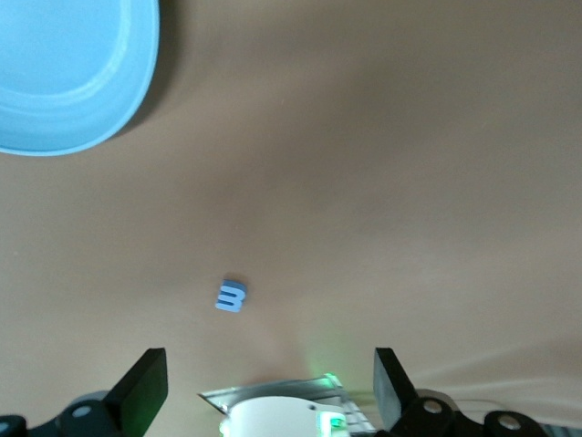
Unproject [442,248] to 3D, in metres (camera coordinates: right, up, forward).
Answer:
(0.130, -0.026, 0.300)

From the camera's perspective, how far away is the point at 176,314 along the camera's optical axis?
0.367 meters

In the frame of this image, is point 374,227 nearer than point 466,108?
No

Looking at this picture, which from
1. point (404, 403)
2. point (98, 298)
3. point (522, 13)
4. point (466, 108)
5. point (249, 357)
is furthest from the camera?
point (249, 357)

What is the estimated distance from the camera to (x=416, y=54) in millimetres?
206

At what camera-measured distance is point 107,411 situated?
0.342 feet

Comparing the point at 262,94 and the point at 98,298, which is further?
the point at 98,298

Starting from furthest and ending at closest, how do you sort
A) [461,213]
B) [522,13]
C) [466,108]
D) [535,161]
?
[461,213] > [535,161] > [466,108] > [522,13]

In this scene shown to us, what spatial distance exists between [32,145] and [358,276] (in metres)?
0.267

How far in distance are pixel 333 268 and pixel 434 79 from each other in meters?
0.173

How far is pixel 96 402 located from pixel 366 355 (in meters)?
0.349

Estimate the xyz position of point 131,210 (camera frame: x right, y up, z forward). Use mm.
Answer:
(-127, 7, 283)

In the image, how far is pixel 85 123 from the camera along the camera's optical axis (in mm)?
221

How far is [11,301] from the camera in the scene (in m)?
0.360

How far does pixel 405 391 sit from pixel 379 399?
0.031 m

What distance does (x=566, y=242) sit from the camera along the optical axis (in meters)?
0.292

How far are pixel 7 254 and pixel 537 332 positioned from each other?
531 mm

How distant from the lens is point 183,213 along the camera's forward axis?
0.929 feet

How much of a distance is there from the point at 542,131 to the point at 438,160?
0.222 feet

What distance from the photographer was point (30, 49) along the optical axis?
0.671ft

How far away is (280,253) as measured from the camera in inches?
12.14

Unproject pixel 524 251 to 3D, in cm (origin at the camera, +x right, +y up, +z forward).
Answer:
(20.1, -2.8, 29.9)

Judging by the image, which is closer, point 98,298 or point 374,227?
point 374,227
